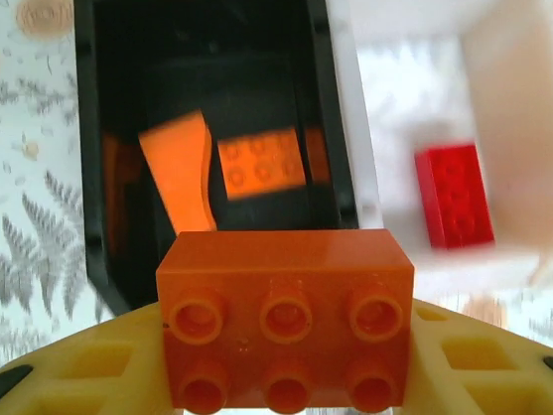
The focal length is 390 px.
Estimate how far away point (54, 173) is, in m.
0.247
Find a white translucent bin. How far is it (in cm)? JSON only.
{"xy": [455, 47], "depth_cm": 27.0}
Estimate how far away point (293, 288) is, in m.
0.069
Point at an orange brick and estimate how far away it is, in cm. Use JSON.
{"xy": [285, 321], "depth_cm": 7.2}
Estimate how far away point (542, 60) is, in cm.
19.8
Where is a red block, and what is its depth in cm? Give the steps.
Position in the image: (448, 171)
Opposite edges: (444, 147), (463, 246)
Size in the image = √((463 - 444)² + (246 - 147)²) = 101 px
Physical size ≈ 6.0 cm
Distance = focal length × physical size / size in the image = 390 × 6.0 / 101 = 23.2 cm
